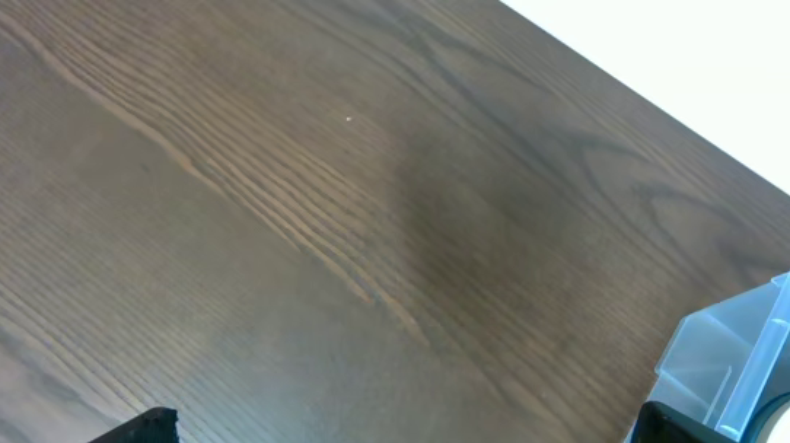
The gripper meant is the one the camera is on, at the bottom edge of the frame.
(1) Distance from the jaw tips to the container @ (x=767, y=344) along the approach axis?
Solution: 16.7 cm
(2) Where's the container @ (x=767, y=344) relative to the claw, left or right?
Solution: right
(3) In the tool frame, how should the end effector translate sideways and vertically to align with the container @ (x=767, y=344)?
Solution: 22.9 cm to the right, then 10.0 cm down
